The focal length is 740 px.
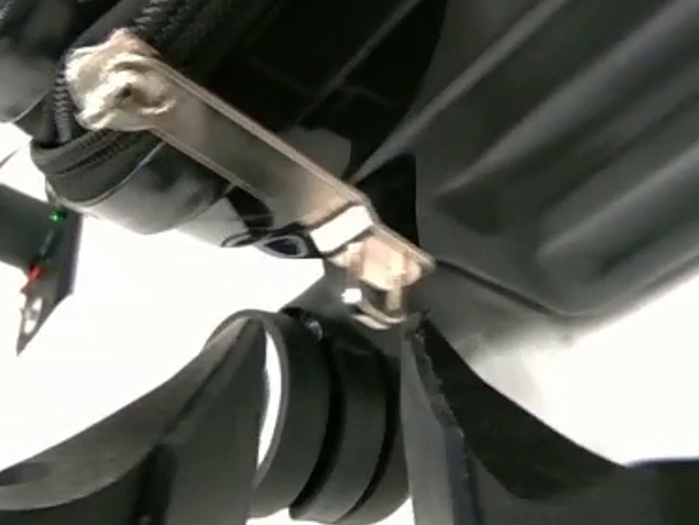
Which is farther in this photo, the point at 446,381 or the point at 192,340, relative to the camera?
the point at 192,340

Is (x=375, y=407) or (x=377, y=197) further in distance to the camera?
(x=375, y=407)

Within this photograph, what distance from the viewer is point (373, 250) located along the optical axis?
11.1 centimetres

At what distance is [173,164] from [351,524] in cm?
13.2

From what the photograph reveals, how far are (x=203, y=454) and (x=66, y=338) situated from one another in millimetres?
459

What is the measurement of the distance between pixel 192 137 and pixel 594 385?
0.117 m

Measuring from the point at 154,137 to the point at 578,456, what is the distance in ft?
0.232

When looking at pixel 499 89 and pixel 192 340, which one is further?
pixel 192 340

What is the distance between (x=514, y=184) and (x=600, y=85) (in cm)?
2.3

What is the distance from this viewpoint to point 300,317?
206mm

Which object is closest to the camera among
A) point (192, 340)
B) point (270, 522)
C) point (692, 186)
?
point (692, 186)

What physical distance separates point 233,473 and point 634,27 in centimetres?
8.8

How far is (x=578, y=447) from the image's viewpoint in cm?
8.2

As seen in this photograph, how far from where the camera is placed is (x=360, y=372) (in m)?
0.198

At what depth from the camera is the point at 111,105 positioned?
92 millimetres

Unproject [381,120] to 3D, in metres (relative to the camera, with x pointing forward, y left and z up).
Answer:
(0.113, -0.005, 0.022)

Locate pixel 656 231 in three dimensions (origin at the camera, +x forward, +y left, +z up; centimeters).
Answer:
(14.5, -6.1, 0.6)

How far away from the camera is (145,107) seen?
0.093 metres

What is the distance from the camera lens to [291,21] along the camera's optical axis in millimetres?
96

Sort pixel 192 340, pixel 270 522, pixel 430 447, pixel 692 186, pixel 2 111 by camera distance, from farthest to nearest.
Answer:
pixel 192 340
pixel 270 522
pixel 692 186
pixel 2 111
pixel 430 447

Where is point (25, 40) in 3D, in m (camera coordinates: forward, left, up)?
(0.097, 0.043, 0.030)

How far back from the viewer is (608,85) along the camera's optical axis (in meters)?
0.113

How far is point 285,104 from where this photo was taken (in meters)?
0.107
